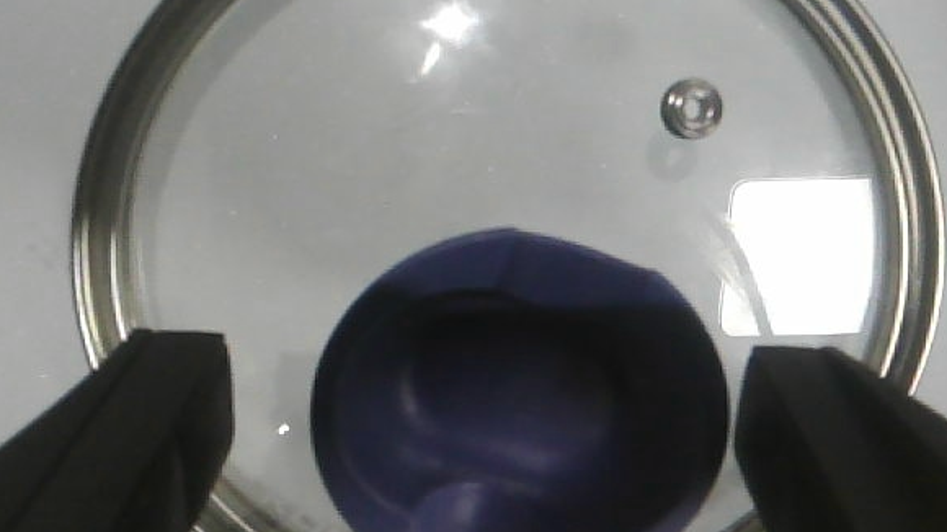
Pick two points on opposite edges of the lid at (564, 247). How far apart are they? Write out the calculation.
Physical span ≈ 18.0 cm
Opposite edges: (75, 247), (941, 247)
Span in pixels = 941 - 75 = 866 px
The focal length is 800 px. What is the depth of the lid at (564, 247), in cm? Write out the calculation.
Depth = focal length * physical span / span in pixels = 800 * 18.0 / 866 = 16.6 cm
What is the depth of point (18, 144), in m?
0.167
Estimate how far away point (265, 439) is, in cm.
18.6
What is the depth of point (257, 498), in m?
0.188
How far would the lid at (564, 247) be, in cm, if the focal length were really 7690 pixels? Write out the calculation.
Depth = focal length * physical span / span in pixels = 7690 * 18.0 / 866 = 159.8 cm
